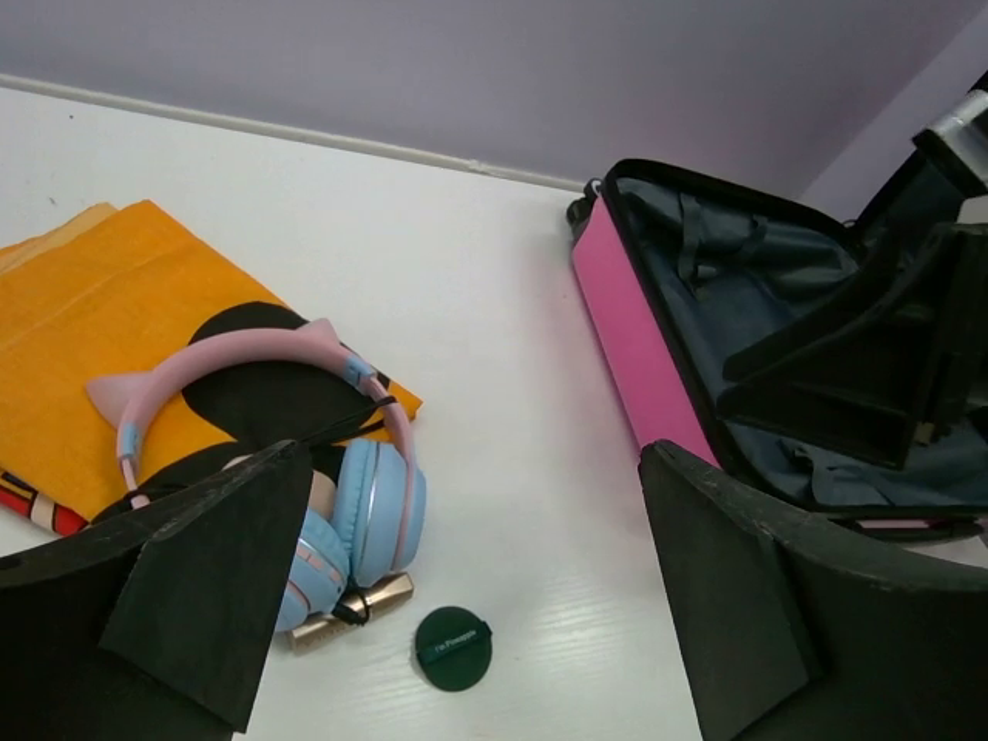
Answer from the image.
> In the camera image, which side of the headphones at 368,541, right or left, is the one nearer the gripper?
right
> If the cloth at 111,292 gets towed away from the middle of the image, which side goes first, right or left?
left
